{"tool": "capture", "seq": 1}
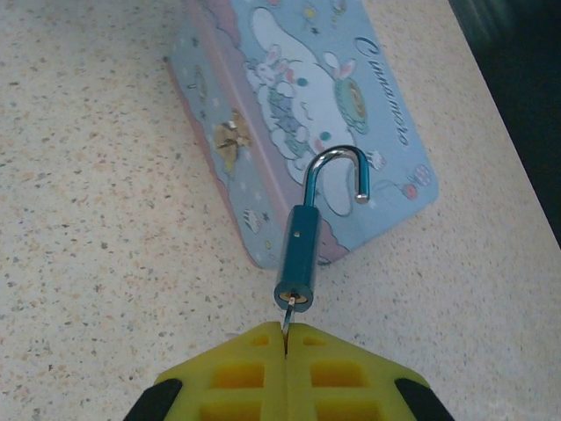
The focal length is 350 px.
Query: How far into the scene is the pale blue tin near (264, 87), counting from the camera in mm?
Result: 188 millimetres
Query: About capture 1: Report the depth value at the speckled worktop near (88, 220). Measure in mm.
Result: 199 millimetres
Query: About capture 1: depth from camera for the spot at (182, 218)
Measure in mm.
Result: 226 millimetres
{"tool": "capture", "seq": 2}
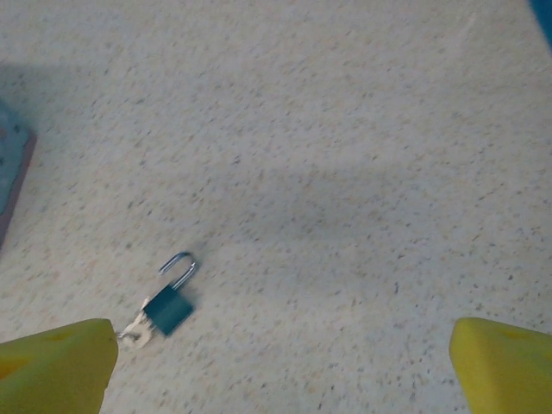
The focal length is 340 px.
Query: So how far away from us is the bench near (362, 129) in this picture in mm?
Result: 287 millimetres
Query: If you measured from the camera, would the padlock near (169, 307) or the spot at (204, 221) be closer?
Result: The padlock near (169, 307)
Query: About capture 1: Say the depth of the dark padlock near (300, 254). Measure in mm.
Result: 92 millimetres
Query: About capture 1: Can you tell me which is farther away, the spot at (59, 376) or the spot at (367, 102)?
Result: The spot at (367, 102)
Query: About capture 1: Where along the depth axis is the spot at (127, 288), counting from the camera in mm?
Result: 201 millimetres
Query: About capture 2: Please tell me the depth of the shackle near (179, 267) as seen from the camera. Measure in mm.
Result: 235 millimetres
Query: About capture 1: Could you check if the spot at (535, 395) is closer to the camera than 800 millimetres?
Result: Yes
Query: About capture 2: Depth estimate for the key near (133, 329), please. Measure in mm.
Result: 218 millimetres
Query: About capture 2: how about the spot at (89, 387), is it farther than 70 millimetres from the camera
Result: Yes
